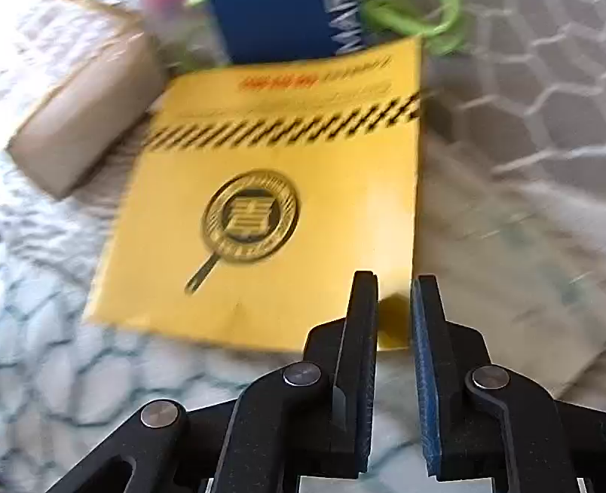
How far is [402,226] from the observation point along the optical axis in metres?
0.147

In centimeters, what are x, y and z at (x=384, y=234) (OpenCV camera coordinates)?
(2.6, -0.4, 14.9)

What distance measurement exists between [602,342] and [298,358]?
97 millimetres

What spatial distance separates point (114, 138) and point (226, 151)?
79mm

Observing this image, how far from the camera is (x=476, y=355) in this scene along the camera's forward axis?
0.090 metres

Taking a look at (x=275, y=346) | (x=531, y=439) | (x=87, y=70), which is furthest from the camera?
(x=87, y=70)

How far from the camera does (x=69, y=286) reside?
19.5 centimetres

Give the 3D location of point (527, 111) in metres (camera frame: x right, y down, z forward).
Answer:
(0.091, -0.054, 0.168)

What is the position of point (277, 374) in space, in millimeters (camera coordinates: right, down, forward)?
(-5, 24, 84)

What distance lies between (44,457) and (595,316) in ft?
0.700

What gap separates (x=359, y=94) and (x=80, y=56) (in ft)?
0.474

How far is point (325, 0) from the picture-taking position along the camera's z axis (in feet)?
0.623

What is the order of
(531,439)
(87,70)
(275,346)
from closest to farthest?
(531,439) < (275,346) < (87,70)

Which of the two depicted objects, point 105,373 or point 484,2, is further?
point 484,2

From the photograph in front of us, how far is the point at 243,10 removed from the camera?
0.643ft

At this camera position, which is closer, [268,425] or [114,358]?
[268,425]

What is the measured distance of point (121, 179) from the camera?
0.218 m

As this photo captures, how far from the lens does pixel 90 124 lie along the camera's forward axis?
0.701 feet

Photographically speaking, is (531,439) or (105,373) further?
(105,373)

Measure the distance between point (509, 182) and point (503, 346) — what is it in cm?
6.2

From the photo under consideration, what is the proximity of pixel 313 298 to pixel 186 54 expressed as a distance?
0.525ft

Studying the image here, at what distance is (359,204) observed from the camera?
0.158 m

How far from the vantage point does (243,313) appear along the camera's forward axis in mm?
159
